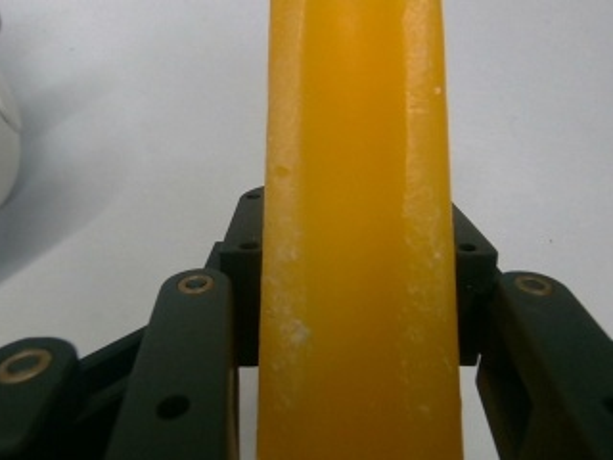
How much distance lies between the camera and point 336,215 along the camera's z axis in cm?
7.4

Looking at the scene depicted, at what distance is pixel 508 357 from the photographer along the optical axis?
7.3 cm

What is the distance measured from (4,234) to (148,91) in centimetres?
8.7

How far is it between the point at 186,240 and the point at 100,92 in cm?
8.2

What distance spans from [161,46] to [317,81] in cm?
15.7

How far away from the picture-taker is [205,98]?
0.20 metres

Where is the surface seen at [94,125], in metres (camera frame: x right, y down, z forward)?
(-0.096, -0.047, 0.189)

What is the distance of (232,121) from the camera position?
196mm

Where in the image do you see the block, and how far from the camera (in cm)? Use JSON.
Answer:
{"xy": [359, 230], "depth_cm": 7.3}

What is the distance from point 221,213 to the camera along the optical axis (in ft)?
0.60

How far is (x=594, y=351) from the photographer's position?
59mm

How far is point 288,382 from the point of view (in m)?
0.07

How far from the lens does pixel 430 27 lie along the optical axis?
0.08 metres

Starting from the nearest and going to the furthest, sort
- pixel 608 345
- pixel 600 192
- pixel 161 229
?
pixel 608 345 < pixel 161 229 < pixel 600 192

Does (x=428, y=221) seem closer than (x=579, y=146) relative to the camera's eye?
Yes

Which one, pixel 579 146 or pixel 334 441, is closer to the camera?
pixel 334 441

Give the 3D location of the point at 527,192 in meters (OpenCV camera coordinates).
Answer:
(0.108, -0.018, 0.201)

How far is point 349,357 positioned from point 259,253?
2.7 cm
